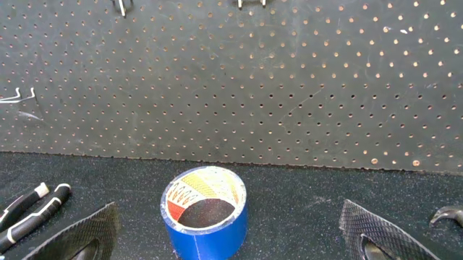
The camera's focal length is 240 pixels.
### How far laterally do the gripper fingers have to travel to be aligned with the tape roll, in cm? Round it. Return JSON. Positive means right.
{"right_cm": -4}

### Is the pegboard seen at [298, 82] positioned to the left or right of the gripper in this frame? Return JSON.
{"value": "right"}

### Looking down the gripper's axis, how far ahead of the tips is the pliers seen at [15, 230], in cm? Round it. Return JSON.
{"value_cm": 10}

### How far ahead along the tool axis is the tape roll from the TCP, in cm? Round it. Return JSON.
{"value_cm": 14}

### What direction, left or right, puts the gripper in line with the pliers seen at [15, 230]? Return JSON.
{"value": "left"}

